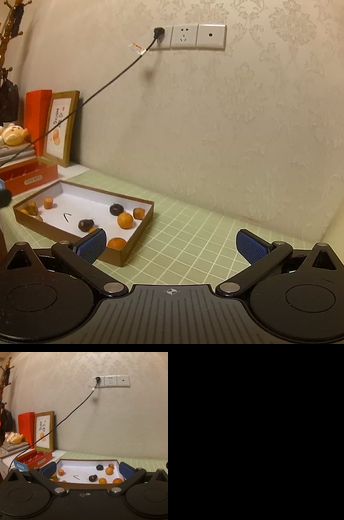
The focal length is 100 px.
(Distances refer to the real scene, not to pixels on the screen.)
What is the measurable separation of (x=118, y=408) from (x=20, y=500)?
0.666 meters

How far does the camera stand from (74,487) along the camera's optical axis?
0.337 metres

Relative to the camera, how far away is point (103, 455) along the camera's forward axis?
28.06 inches

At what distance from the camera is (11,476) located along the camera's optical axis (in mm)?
68

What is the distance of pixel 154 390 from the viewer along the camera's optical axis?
0.472 m

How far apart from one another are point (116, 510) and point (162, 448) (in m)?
0.726

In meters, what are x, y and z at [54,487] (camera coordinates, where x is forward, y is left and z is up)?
(0.062, 0.022, -0.038)

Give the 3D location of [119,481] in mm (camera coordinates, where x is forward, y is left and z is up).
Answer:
(344, -142, -186)

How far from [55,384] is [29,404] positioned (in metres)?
0.422

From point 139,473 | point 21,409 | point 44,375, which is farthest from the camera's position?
point 21,409

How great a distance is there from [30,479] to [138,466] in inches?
22.44

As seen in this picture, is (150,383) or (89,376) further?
(89,376)

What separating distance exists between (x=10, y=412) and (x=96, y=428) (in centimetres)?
120.7

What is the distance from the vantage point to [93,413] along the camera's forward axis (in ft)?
2.233

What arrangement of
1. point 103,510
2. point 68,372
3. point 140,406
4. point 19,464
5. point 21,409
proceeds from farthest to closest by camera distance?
1. point 21,409
2. point 68,372
3. point 140,406
4. point 19,464
5. point 103,510

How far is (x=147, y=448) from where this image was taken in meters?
0.570

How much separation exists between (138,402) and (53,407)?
0.685 metres

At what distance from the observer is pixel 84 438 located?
0.749 m

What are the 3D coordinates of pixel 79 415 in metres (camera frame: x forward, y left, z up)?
(0.728, 0.036, 0.158)

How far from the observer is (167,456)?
0.506m

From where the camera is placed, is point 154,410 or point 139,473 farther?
point 154,410

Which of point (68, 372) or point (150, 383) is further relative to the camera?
point (68, 372)

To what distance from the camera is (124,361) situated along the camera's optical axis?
1.649ft
